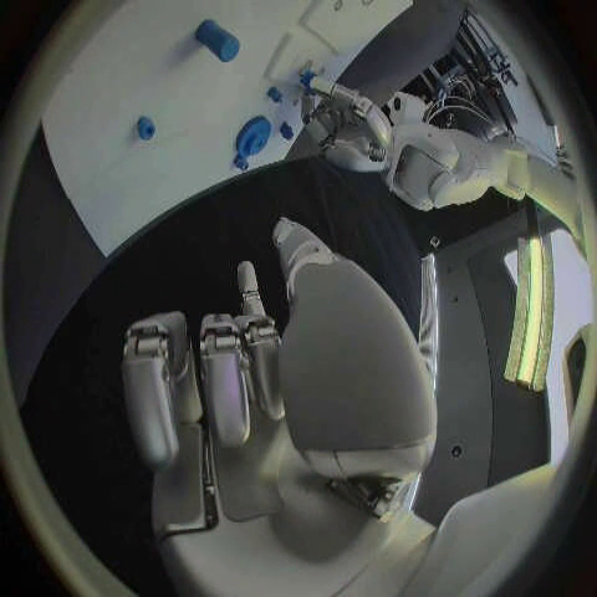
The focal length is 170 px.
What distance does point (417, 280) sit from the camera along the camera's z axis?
183.1 centimetres

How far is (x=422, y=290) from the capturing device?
181.9cm

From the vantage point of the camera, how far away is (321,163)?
108.3cm

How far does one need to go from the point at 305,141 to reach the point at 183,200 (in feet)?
1.01

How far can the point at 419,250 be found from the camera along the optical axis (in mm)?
2128

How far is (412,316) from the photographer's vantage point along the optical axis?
146.9 centimetres

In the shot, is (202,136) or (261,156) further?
(261,156)

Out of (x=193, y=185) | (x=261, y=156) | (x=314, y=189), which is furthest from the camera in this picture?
(x=314, y=189)

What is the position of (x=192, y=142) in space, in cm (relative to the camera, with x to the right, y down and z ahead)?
(-11.7, -14.4, 14.0)

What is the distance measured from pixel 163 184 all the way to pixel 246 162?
13.8 cm

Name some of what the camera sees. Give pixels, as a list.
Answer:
- board [138, 69]

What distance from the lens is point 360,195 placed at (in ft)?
4.41

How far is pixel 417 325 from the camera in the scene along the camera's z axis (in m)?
1.52

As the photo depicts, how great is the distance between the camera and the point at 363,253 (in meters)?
1.14

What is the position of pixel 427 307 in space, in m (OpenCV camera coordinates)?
(1.575, 0.091, 1.610)

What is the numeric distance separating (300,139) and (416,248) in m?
2.61

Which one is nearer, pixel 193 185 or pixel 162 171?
pixel 162 171
